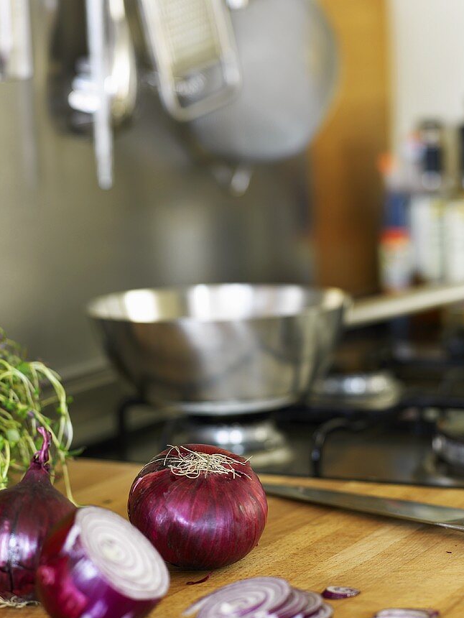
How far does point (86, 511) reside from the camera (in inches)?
19.2

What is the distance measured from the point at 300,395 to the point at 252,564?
0.39 m

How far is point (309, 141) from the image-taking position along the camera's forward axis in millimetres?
1340

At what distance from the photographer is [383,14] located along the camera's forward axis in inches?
68.5

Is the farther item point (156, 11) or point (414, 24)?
point (414, 24)

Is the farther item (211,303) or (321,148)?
(321,148)

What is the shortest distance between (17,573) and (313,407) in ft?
1.79

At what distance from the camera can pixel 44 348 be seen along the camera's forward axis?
1057mm

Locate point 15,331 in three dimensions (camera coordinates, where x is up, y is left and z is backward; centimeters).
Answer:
(-2, 22, -102)

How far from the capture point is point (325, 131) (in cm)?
157

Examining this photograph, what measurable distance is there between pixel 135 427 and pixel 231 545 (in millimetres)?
579

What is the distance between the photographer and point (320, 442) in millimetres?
853

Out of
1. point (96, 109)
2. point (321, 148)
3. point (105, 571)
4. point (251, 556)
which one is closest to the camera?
point (105, 571)

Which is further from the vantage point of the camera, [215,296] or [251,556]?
[215,296]

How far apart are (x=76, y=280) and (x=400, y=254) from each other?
63 cm

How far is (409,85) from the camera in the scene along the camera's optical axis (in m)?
1.77

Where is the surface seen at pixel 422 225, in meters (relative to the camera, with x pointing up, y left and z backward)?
(0.14, -0.31, -1.61)

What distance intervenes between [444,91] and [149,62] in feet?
2.45

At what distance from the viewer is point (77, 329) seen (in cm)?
110

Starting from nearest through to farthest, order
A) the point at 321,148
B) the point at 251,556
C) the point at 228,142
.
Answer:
1. the point at 251,556
2. the point at 228,142
3. the point at 321,148

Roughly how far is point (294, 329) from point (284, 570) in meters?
0.36

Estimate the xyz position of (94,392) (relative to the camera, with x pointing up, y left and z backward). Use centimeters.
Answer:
(-9, 15, -110)

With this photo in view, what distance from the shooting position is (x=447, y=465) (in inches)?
34.4
